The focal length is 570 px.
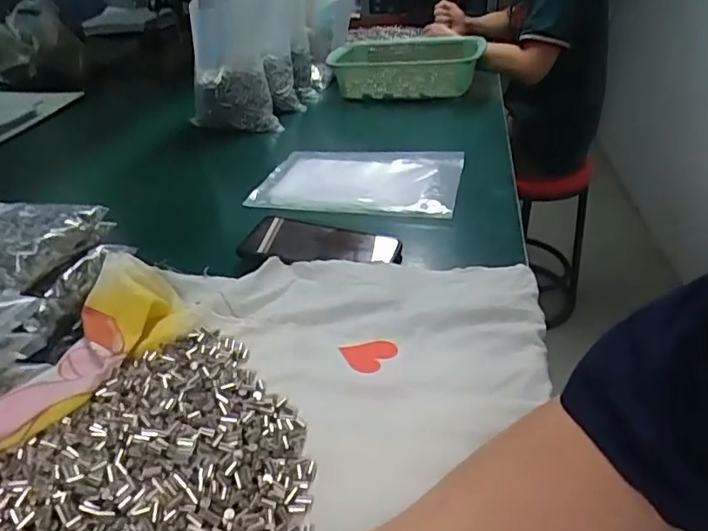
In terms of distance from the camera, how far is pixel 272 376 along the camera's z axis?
1.479 feet

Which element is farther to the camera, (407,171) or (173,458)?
(407,171)

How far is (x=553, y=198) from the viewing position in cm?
148.5

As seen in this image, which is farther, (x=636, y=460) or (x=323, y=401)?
(x=323, y=401)

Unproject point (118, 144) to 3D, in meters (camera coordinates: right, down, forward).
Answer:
(-0.580, -0.297, 1.396)

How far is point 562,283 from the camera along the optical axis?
179.1 centimetres

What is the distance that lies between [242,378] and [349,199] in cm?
33.2

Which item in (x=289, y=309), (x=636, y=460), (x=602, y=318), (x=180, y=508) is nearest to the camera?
(x=636, y=460)

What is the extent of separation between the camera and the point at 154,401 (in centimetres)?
39.9

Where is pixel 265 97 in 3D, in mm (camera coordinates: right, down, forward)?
(-155, -294, 993)

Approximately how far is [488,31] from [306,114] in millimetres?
554

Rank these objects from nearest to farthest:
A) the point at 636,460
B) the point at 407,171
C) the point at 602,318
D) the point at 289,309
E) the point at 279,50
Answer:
the point at 636,460 → the point at 289,309 → the point at 407,171 → the point at 279,50 → the point at 602,318

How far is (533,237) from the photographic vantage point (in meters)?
1.659

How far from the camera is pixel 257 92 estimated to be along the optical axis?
38.72 inches

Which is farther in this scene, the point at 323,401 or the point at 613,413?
the point at 323,401

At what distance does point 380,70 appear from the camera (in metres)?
1.093

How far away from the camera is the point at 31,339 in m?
0.419

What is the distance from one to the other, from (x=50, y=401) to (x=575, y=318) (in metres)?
1.518

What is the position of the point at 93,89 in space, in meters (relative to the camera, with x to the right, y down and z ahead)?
(-0.598, -0.405, 1.305)

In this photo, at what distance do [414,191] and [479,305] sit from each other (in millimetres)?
237

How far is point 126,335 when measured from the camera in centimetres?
47.1

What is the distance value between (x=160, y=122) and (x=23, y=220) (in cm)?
85.0

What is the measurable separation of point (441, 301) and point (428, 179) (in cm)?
25.4
